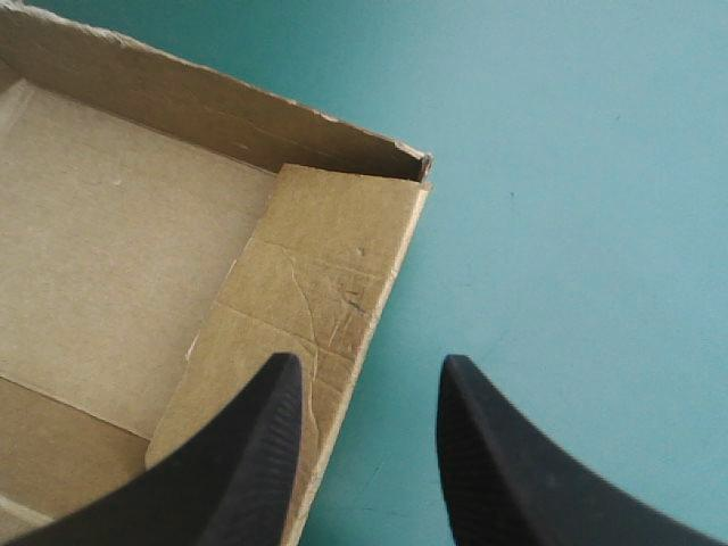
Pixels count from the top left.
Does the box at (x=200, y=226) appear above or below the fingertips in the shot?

Above.

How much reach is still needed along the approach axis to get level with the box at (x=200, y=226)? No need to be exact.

24 centimeters.

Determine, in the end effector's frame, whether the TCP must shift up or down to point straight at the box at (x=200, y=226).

Down.

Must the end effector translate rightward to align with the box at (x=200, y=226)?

No.

